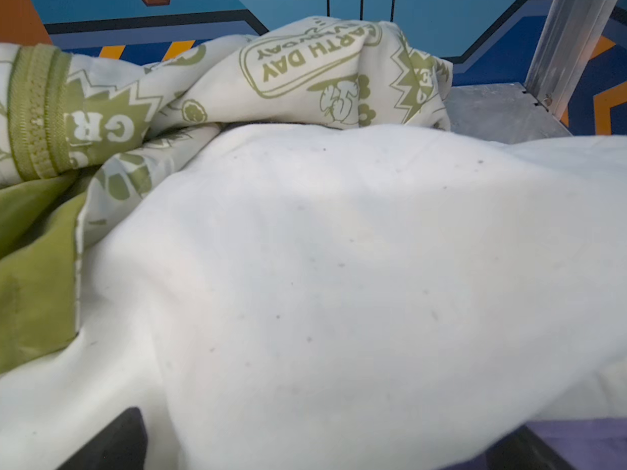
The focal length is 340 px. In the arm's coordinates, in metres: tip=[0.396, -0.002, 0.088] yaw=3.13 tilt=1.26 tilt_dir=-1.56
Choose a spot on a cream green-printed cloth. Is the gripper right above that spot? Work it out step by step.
Cream green-printed cloth: at (20, 145)
Going straight down, the gripper lands at: (310, 424)
Error right in the picture ≈ -0.099 m
Error up in the picture ≈ 0.074 m
Picture right, in the arm's axes = (cos(yaw), sin(yaw)) = (cos(3.13), sin(3.13)) = (-1.000, 0.012)
Picture up, in the arm's axes = (-sin(yaw), cos(yaw)) = (-0.012, -1.000)
Move = error right × picture right + error up × picture up = -0.099 × (-1.000, 0.012) + 0.074 × (-0.012, -1.000) = (0.098, -0.075) m
New position = tip + move = (0.396, -0.002) + (0.098, -0.075) = (0.494, -0.077) m
Distance to move = √(0.098² + (-0.075)²) = 0.123 m
Lined up (within 0.02 m)? 0.123 ≥ 0.02, so no
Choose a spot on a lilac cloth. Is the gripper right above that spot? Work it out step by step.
Lilac cloth: at (626, 457)
Going straight down, the gripper lands at: (310, 424)
Error right in the picture ≈ 0.121 m
Error up in the picture ≈ 0.003 m
Picture right, in the arm's axes = (cos(yaw), sin(yaw)) = (cos(3.13), sin(3.13)) = (-1.000, 0.012)
Picture up, in the arm's axes = (-sin(yaw), cos(yaw)) = (-0.012, -1.000)
Move = error right × picture right + error up × picture up = 0.121 × (-1.000, 0.012) + 0.003 × (-0.012, -1.000) = (-0.121, -0.002) m
New position = tip + move = (0.396, -0.002) + (-0.121, -0.002) = (0.275, -0.004) m
Distance to move = √((-0.121)² + (-0.002)²) = 0.121 m
Lined up (within 0.02 m)? 0.121 ≥ 0.02, so no
